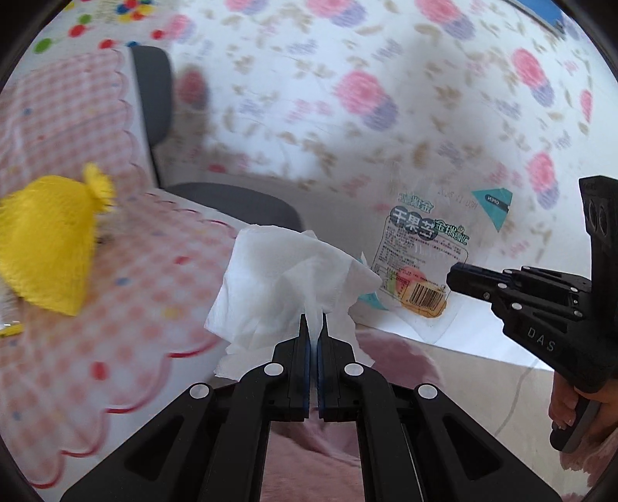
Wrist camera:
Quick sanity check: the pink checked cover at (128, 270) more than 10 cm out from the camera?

yes

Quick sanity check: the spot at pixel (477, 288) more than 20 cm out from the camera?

no

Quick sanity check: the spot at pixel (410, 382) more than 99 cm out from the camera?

no

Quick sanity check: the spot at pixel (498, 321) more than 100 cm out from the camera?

no

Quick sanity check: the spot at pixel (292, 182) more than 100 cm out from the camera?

no

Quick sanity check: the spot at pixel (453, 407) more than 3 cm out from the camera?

yes

